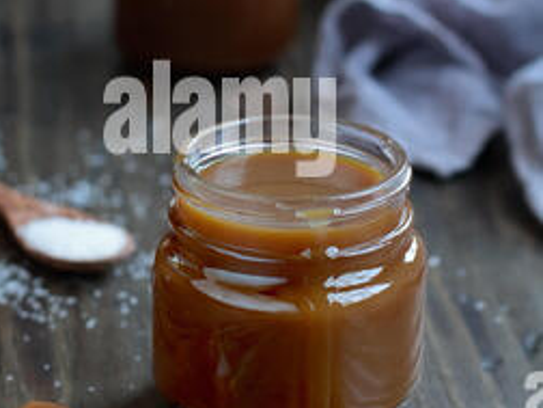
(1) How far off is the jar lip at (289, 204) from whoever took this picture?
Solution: 588 mm
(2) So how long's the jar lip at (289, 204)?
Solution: 59 mm
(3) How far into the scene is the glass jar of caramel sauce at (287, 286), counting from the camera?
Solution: 586 mm
